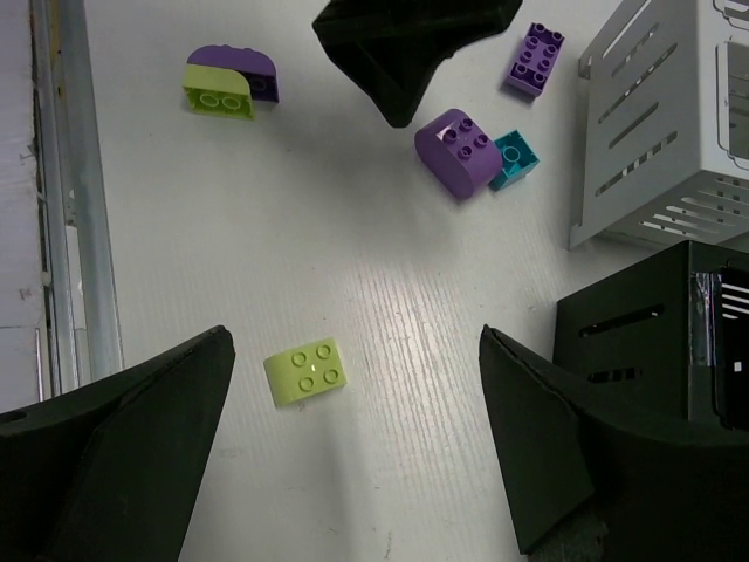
Query: From the tips of the fingers, how far is it to the lime lego @ [306, 370]? Use centimeters. Round it. Number only.
Result: 15
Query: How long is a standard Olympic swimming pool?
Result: 50 metres
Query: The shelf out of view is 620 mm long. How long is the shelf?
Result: The shelf is 620 mm long.
Query: how much further forward from fingertips to the black container @ [655, 340]
Use centimeters. Round it. Number only.
Result: 4
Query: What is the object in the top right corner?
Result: It is a light grey plastic basket with slots in its sides.
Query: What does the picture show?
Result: A robot gripper's dark fingers are over a pale surface with some toy building bricks and two slotted containers.
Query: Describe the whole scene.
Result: Purple, lime green and teal toy bricks are scattered on a pale, slightly shiny surface. A light grey slotted basket and a black one stand on the right, and a metal rail runs along the left. Dark gripper parts reach in from the top and the lower corners.
Query: Is the black container @ [655, 340] left or right of the gripper, and by how much? Use centimeters. Round it.
Result: right by 15
